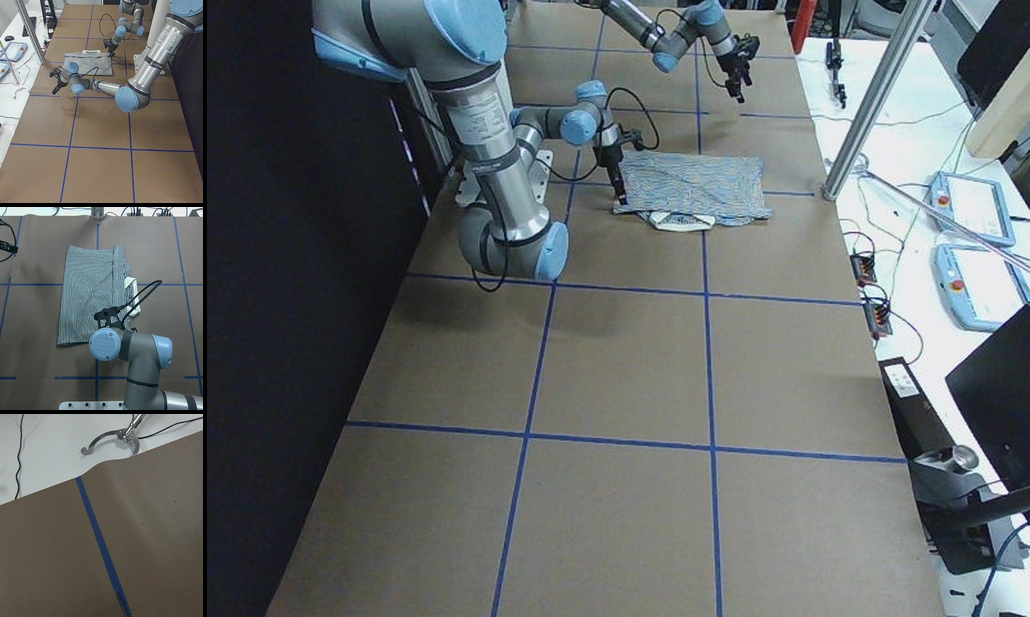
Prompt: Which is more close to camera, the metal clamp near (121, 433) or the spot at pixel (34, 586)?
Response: spot at pixel (34, 586)

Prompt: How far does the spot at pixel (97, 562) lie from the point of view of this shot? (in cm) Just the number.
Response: 25.6

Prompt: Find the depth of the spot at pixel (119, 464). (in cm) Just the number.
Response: 33.9

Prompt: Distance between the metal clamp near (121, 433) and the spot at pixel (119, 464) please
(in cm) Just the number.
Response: 21.8

